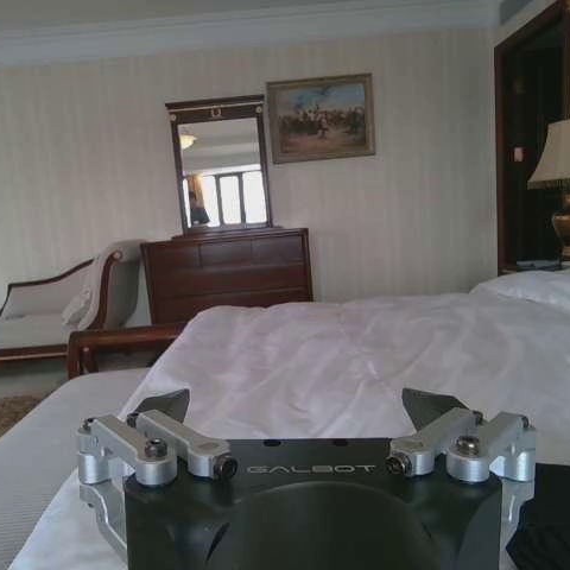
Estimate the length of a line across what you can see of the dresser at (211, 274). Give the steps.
Actual size ≈ 112.9 cm
Edges: (147, 283), (307, 261)
Size in pixels = √((307 - 147)² + (283 - 261)²) = 162 px
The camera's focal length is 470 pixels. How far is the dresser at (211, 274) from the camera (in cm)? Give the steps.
Depth = focal length · actual size / size in pixels = 470 · 112.9 / 162 = 327.5 cm
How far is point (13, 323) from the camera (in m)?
3.349
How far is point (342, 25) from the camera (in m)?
3.505
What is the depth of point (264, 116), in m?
3.580
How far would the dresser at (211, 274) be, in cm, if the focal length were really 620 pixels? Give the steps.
Depth = focal length · actual size / size in pixels = 620 · 112.9 / 162 = 432.1 cm
